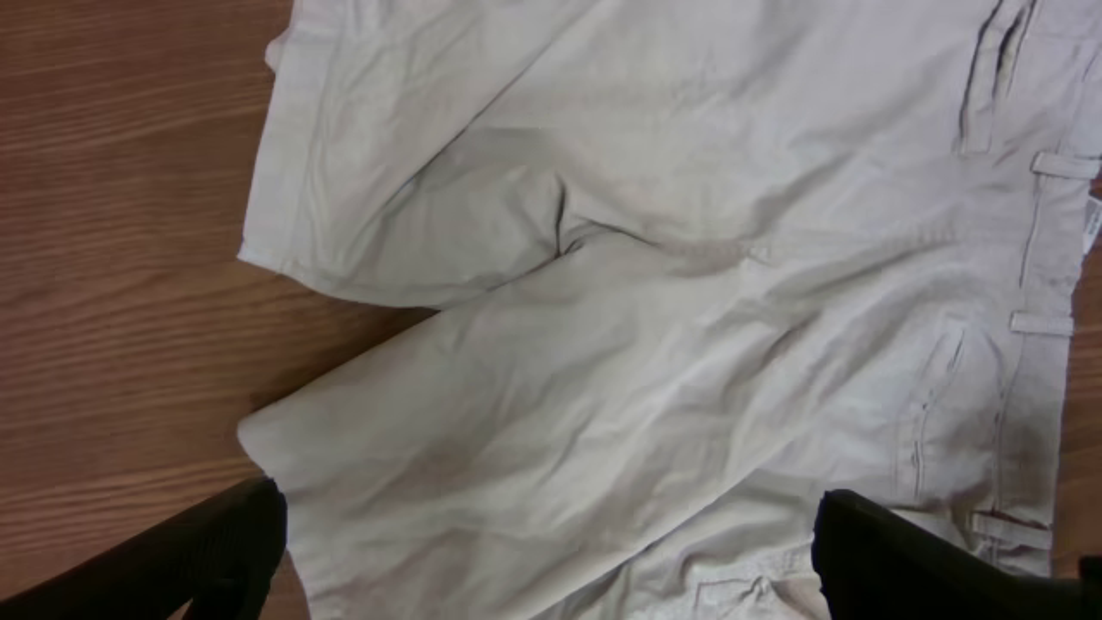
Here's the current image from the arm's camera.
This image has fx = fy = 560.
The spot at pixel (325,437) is 0.0 centimetres above the work surface.
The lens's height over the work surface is 35.9 centimetres.
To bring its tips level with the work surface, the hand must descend 26.7 centimetres.
